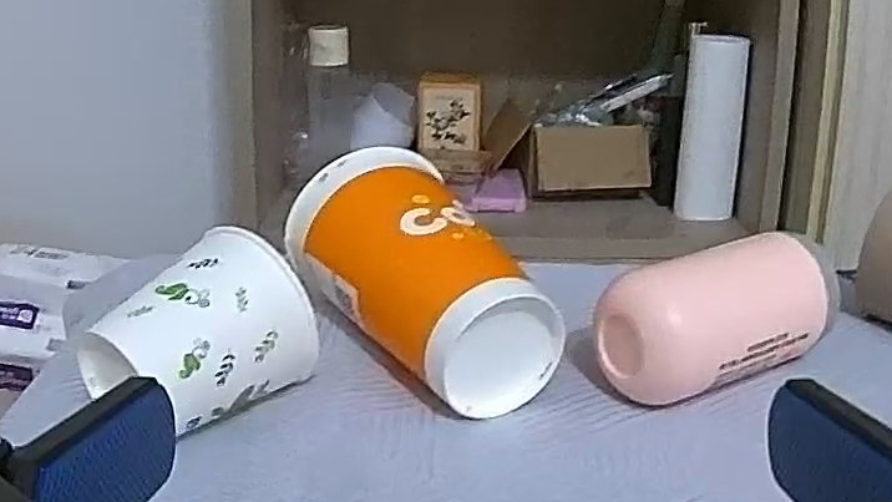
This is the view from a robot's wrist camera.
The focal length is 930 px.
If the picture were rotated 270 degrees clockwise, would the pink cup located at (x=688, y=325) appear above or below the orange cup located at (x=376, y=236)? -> above
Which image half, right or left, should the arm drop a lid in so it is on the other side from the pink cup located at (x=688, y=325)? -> left
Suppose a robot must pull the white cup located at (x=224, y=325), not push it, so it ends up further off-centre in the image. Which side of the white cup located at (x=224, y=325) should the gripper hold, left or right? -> left
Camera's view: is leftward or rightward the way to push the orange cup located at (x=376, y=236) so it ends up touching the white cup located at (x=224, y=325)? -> leftward
